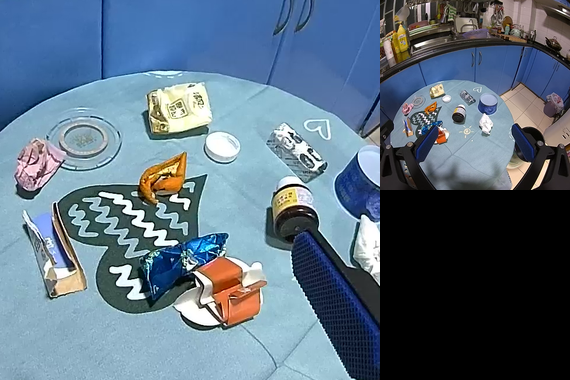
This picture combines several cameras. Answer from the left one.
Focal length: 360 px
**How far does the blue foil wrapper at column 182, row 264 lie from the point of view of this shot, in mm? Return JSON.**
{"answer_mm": 279}

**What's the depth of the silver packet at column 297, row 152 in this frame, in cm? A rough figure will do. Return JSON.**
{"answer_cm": 39}

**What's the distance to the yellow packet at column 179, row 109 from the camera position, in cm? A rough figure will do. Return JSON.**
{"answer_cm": 42}

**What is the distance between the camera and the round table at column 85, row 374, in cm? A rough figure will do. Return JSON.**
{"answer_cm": 23}

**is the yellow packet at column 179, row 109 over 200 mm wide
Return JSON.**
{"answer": false}

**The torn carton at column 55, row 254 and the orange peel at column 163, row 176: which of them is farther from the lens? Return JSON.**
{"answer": "orange peel"}

